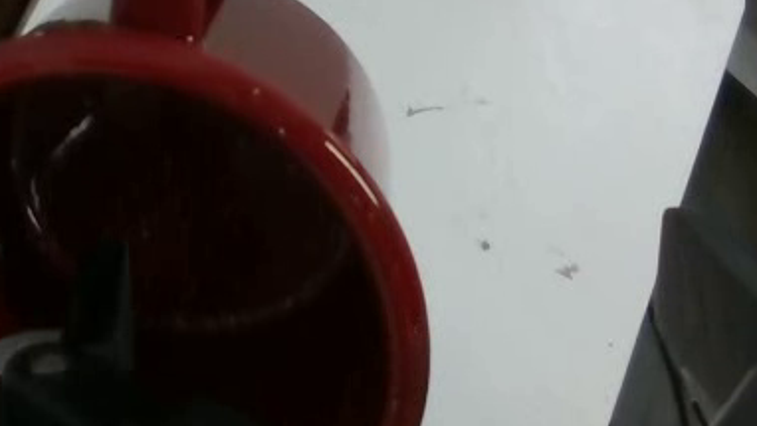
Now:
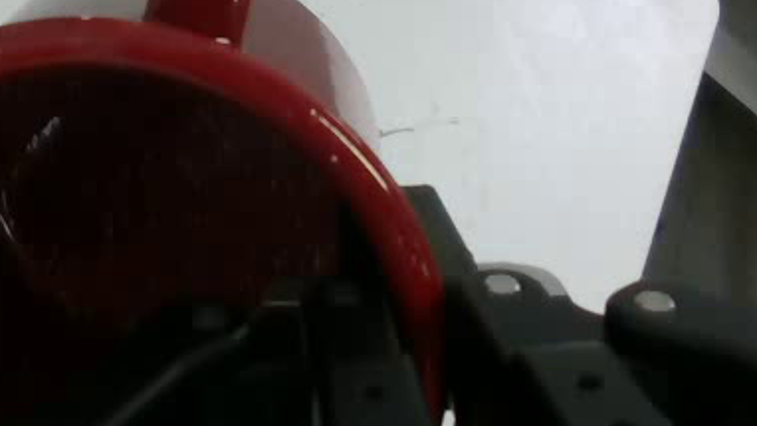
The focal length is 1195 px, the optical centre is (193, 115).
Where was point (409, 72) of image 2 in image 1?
[439, 54]
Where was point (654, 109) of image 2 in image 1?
[679, 98]
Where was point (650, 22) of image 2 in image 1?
[677, 13]
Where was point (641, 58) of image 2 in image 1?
[667, 48]
